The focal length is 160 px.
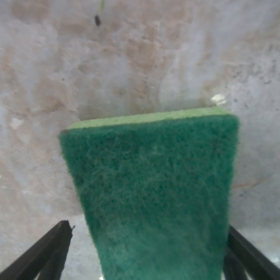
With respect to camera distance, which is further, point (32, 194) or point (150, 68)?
point (32, 194)

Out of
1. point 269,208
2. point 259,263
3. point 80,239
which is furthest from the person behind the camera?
point 80,239

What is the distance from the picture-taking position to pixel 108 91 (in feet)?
0.242

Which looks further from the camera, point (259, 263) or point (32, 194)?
point (32, 194)

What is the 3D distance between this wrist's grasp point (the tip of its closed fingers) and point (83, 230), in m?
0.044

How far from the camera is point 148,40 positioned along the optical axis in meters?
0.064

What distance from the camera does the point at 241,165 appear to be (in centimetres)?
8.0

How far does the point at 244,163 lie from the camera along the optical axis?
0.079 m

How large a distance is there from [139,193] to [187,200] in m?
0.021

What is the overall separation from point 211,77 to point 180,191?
1.88 inches

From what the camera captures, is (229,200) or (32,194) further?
(32,194)

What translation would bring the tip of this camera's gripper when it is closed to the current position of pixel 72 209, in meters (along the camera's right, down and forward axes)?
(-0.044, -0.007, 0.010)

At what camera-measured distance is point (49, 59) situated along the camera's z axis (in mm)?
71

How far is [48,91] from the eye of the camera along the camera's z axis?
7.7 centimetres

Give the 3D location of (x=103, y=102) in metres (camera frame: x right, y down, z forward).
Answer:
(-0.018, -0.017, 0.076)

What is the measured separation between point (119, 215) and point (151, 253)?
2.7 cm

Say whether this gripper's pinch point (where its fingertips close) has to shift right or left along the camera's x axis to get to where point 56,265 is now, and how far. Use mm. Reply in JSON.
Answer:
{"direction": "left", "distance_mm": 44}

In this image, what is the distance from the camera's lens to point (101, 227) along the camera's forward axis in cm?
8.0

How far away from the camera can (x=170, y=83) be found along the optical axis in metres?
0.070

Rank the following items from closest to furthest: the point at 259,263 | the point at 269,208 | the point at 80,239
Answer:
1. the point at 259,263
2. the point at 269,208
3. the point at 80,239

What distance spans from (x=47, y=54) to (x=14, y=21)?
17 millimetres

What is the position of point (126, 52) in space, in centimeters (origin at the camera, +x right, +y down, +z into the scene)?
(-0.6, -3.5, 6.7)

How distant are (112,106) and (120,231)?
59 millimetres

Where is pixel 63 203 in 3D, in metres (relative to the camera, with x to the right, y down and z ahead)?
(-0.050, 0.039, 0.103)

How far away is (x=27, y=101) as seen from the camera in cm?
8.0

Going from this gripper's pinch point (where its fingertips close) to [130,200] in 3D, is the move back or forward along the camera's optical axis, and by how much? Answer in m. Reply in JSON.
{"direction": "back", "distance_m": 0.023}

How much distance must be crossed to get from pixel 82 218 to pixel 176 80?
0.324 ft
